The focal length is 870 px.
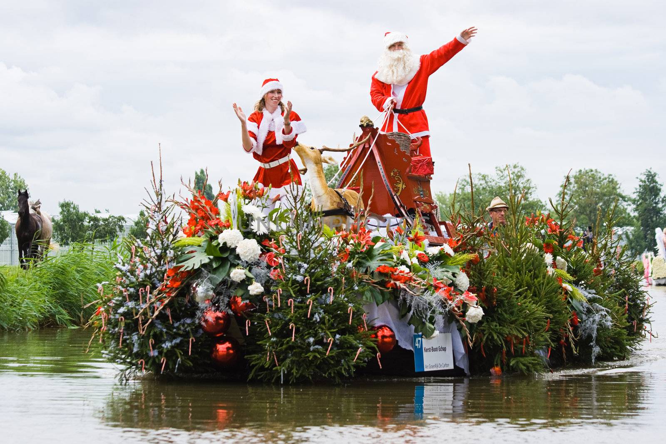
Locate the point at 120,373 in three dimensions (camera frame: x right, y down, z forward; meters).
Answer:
(-1.56, 1.11, 6.37)

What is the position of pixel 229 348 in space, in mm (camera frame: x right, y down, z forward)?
(-733, 898, 6191)

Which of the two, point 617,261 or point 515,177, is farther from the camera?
point 515,177

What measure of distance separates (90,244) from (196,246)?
6955 mm

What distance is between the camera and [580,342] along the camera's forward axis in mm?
8289

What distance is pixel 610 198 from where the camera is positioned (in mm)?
56031

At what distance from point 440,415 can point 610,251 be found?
5.29 metres

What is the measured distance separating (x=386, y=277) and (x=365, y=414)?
1679 millimetres

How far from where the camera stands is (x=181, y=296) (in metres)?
6.24

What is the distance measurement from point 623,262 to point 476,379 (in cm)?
380

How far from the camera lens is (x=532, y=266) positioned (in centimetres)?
784

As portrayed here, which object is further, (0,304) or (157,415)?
(0,304)

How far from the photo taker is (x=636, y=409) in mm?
5246

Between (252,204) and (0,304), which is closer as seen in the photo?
(252,204)

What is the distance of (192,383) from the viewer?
6.25 m

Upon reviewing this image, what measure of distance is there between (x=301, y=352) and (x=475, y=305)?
157 cm

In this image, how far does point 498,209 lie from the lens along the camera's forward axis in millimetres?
11008

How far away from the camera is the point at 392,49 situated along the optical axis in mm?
11039

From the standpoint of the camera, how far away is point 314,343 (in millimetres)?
5984

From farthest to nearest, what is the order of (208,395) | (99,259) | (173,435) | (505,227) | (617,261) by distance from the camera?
(99,259)
(617,261)
(505,227)
(208,395)
(173,435)

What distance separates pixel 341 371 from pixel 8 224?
35.0 metres

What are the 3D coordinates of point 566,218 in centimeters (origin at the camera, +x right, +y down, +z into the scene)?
(259, -4, 966)

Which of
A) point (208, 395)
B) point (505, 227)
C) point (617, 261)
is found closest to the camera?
point (208, 395)
